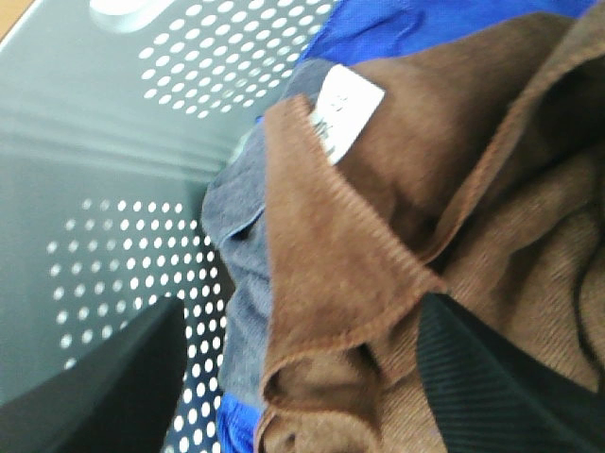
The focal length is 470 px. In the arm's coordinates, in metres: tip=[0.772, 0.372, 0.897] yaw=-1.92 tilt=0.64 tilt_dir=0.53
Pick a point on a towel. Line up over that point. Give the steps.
Towel: pixel (491, 208)
Where the gripper would land: (351, 307)
Gap right in the picture ≈ 0.038 m
Gap up in the picture ≈ 0.033 m
Picture right, in the arm's axes = (cos(yaw), sin(yaw)) = (cos(-1.92), sin(-1.92)) = (-0.342, -0.940)
Picture up, in the arm's axes = (-sin(yaw), cos(yaw)) = (0.940, -0.342)
Move = gap right × picture right + gap up × picture up = 0.038 × (-0.342, -0.940) + 0.033 × (0.940, -0.342) = (0.018, -0.047) m
New position = tip + move = (0.772, 0.372) + (0.018, -0.047) = (0.790, 0.325) m
Distance to move = √(0.018² + (-0.047)²) = 0.050 m
Lined up before the move (within 0.02 m)? 0.050 ≥ 0.02, so no
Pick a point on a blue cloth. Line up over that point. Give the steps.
Blue cloth: pixel (378, 28)
Where the gripper would land: (351, 307)
Gap right in the picture ≈ -0.023 m (measured in the arm's xy plane; from this camera angle, the point appears right of the landing spot)
Gap up in the picture ≈ 0.129 m
Picture right, in the arm's axes = (cos(yaw), sin(yaw)) = (cos(-1.92), sin(-1.92)) = (-0.342, -0.940)
Picture up, in the arm's axes = (-sin(yaw), cos(yaw)) = (0.940, -0.342)
Move = gap right × picture right + gap up × picture up = -0.023 × (-0.342, -0.940) + 0.129 × (0.940, -0.342) = (0.129, -0.022) m
New position = tip + move = (0.772, 0.372) + (0.129, -0.022) = (0.901, 0.350) m
Distance to move = √(0.129² + (-0.022)²) = 0.131 m
Lined up before the move (within 0.02 m)? 0.131 ≥ 0.02, so no
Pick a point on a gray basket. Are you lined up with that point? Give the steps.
Gray basket: pixel (103, 188)
Where the gripper would land: (351, 307)
Gap right in the picture ≈ -0.147 m
Gap up in the picture ≈ 0.043 m
Picture right, in the arm's axes = (cos(yaw), sin(yaw)) = (cos(-1.92), sin(-1.92)) = (-0.342, -0.940)
Picture up, in the arm's axes = (-sin(yaw), cos(yaw)) = (0.940, -0.342)
Move = gap right × picture right + gap up × picture up = -0.147 × (-0.342, -0.940) + 0.043 × (0.940, -0.342) = (0.091, 0.123) m
New position = tip + move = (0.772, 0.372) + (0.091, 0.123) = (0.863, 0.495) m
Distance to move = √(0.091² + 0.123²) = 0.153 m
Lined up (within 0.02 m)? 0.153 ≥ 0.02, so no
